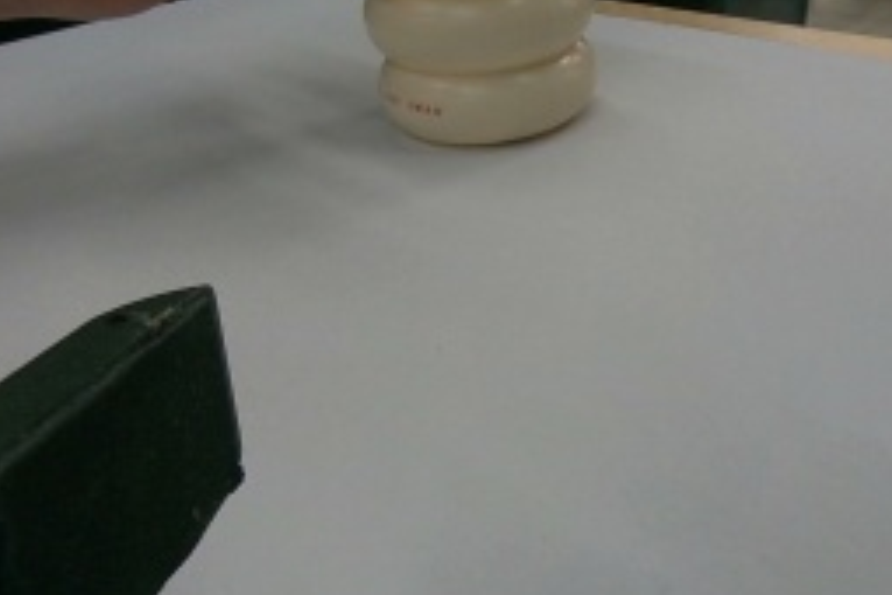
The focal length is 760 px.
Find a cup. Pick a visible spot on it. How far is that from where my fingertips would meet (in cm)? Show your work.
Where the fingertips would meet: at (615, 369), depth ≈ 11.2 cm
Cup: at (484, 26), depth ≈ 30.6 cm
Ahead = object depth - fingertip depth = 30.6 - 11.2 = 19.4 cm
Right of the fingertips ≈ -3.7 cm
Down from the fingertips ≈ -12.7 cm
Straight-line distance = √(ahead² + right² + down²) = √(19.4² + (-3.7)² + (-12.7)²) = 23.5 cm
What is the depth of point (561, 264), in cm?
25.7
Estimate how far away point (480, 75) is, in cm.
32.1
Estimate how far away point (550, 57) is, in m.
0.327
